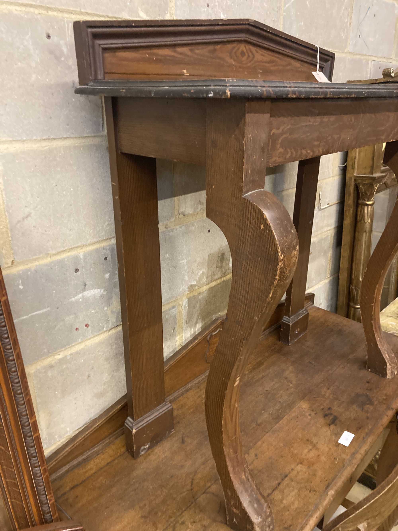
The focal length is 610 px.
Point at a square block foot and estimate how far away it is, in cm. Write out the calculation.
Location: (148, 429)
Edges: (127, 448), (172, 409)
Size in the image = √((172 − 127)² + (448 − 409)²) = 60 px
True size ≈ 14.6 cm
Depth = focal length × true size ÷ size in the image = 610 × 14.6 ÷ 60 = 148.4 cm
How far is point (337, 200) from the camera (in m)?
2.259
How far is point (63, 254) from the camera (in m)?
1.316
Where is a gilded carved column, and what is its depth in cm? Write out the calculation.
Location: (363, 237)
Edges: (353, 319), (370, 176)
Size in the image = √((370 − 353)² + (319 − 176)²) = 144 px
True size ≈ 53.4 cm
Depth = focal length × true size ÷ size in the image = 610 × 53.4 ÷ 144 = 226.2 cm
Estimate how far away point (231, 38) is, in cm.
137.5
